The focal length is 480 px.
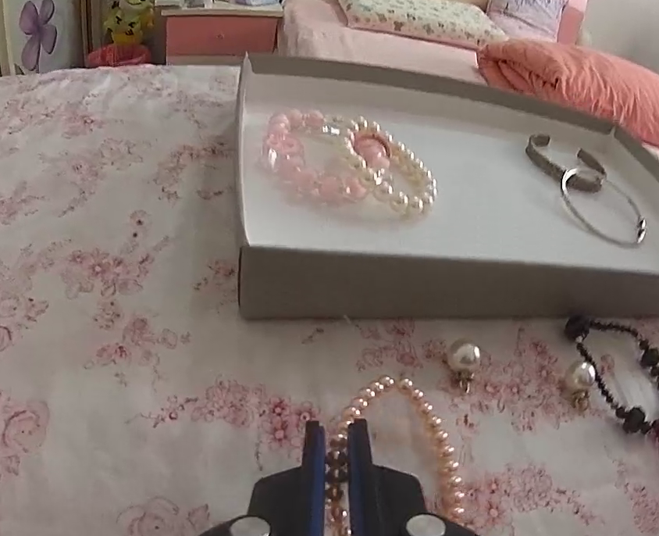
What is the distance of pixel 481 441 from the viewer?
152 millimetres

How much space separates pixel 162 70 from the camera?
13.87 inches

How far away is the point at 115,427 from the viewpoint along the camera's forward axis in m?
0.13

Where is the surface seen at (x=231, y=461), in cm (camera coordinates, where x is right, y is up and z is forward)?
(-3.0, -5.7, 13.4)

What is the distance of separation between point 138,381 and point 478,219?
7.39 inches

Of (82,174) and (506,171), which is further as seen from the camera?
(506,171)

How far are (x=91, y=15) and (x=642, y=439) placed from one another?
235.3cm

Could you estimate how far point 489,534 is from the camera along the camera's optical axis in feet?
0.41

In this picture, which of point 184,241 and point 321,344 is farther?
point 184,241

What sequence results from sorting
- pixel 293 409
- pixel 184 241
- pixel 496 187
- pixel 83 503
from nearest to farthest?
1. pixel 83 503
2. pixel 293 409
3. pixel 184 241
4. pixel 496 187

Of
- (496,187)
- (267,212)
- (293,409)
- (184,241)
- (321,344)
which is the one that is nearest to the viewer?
(293,409)

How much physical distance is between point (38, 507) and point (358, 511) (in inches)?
3.94

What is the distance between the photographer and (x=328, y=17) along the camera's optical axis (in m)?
1.66

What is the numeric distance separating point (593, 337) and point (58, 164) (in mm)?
293

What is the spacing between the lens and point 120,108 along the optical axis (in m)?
0.29

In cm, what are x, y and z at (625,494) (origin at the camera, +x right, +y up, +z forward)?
(11.2, -8.2, 14.0)

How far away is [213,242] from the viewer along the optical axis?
0.20 metres

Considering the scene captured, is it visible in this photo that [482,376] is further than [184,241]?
No

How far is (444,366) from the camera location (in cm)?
17.4

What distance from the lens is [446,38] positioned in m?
1.64

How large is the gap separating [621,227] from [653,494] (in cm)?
19.7

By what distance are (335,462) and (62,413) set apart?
0.09m

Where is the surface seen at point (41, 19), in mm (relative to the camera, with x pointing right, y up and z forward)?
(-1010, 913, 1313)
